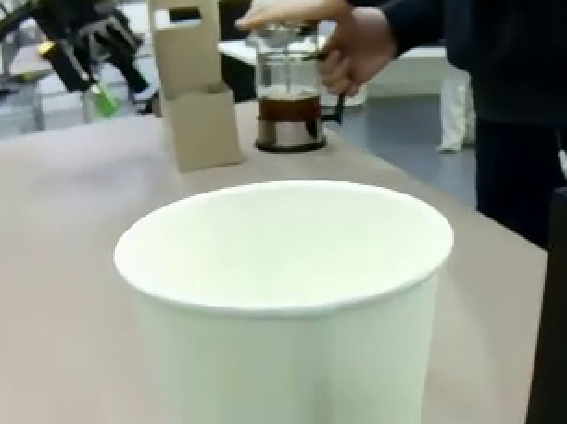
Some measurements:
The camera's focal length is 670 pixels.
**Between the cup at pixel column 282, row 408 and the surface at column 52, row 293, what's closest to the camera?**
the cup at pixel column 282, row 408

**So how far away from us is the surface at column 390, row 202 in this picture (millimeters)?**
203mm

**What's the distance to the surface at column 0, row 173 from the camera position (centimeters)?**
91.2cm

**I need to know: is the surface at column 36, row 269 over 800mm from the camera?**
no

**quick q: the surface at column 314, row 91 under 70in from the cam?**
yes

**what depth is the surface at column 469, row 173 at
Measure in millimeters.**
3946mm

